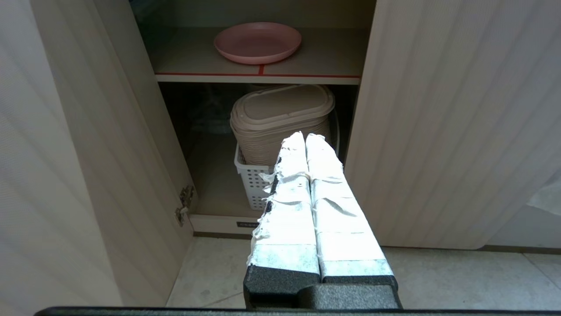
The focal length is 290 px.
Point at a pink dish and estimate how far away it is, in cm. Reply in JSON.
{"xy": [257, 42], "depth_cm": 66.3}
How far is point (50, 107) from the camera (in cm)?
33.3
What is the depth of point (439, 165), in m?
0.55
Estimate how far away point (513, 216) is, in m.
0.67
